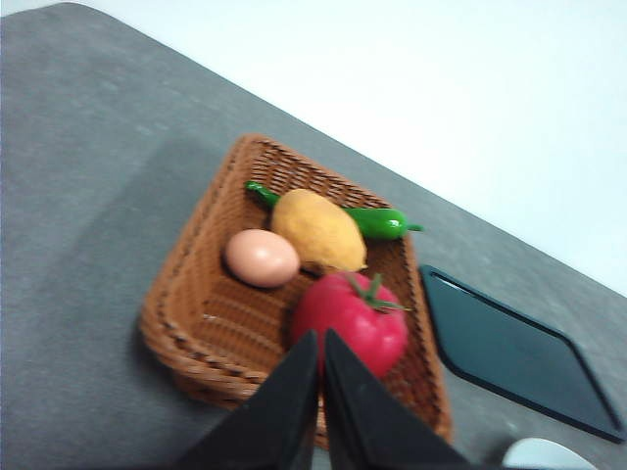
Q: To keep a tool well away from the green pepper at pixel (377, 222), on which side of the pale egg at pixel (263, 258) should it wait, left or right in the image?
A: left
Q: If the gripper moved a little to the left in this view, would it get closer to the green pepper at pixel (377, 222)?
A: no
